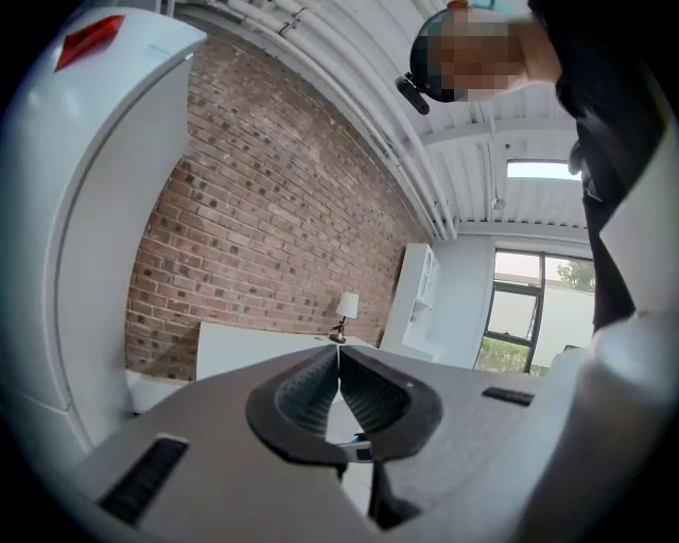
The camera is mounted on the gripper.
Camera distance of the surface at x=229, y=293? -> 739mm
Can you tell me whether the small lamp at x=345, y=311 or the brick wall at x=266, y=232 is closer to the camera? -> The brick wall
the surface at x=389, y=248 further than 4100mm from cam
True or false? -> False
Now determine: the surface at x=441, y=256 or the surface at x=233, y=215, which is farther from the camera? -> The surface at x=441, y=256
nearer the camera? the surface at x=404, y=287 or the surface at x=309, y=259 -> The surface at x=309, y=259
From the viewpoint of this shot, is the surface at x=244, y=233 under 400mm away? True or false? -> False
